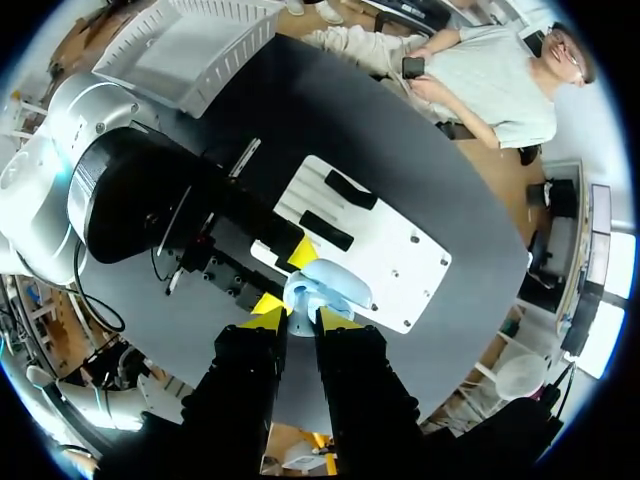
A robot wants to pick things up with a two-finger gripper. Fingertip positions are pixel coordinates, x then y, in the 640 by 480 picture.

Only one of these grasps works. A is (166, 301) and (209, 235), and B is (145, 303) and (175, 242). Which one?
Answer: A

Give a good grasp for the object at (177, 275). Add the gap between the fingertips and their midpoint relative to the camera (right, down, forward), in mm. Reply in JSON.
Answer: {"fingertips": [[173, 260], [197, 283]], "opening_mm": 28, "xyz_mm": [-102, 32, 153]}

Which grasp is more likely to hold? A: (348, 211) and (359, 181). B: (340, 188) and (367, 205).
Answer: A

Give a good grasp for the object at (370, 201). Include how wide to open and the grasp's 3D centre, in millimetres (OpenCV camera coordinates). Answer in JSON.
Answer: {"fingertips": [[338, 205], [354, 178]], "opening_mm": 43, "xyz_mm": [50, -55, 274]}

